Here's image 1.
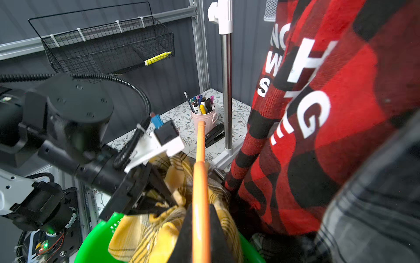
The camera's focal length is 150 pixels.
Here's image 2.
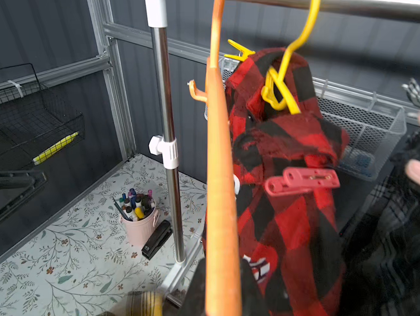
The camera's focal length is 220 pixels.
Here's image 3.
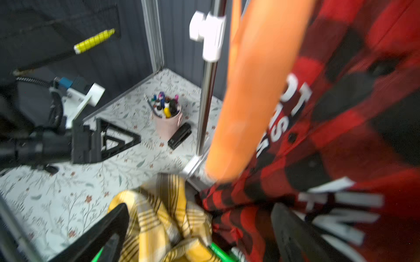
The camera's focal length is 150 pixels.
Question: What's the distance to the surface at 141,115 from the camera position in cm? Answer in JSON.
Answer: {"value_cm": 60.4}

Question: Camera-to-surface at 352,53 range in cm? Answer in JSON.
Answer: {"value_cm": 12.8}

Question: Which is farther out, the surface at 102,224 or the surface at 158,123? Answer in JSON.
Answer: {"value": "surface at 158,123"}

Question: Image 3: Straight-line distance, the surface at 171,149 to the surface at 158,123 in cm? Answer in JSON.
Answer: {"value_cm": 10.9}

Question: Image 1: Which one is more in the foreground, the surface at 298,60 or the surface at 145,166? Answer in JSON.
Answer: {"value": "surface at 298,60"}

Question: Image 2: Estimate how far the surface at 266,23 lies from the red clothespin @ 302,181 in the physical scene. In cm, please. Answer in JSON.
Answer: {"value_cm": 42.2}

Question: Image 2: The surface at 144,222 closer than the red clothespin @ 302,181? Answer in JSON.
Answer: {"value": false}

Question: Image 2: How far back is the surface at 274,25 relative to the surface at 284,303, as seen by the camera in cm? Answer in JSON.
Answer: {"value_cm": 27.6}

